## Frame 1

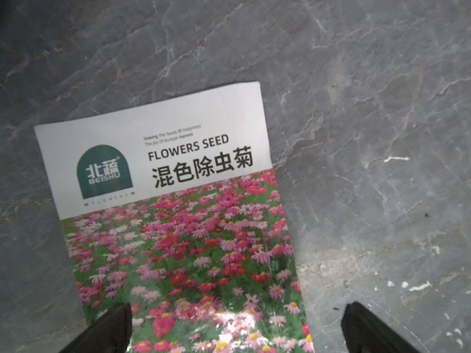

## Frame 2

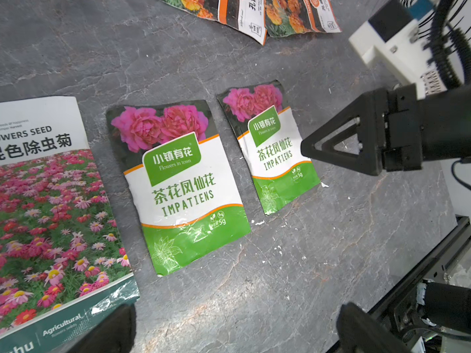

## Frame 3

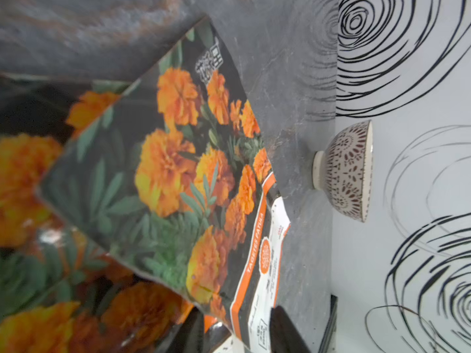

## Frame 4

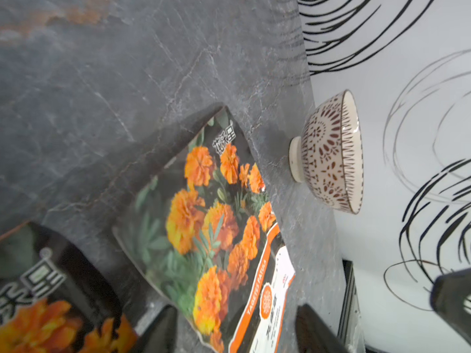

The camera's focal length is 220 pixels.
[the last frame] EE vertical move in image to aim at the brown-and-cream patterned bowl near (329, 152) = up
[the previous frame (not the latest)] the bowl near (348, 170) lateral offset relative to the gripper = right by 0.117 m
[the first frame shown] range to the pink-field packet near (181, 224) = 0.117 m
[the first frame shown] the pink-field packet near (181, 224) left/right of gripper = left
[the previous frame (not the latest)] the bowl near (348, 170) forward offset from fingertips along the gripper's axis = 0.149 m
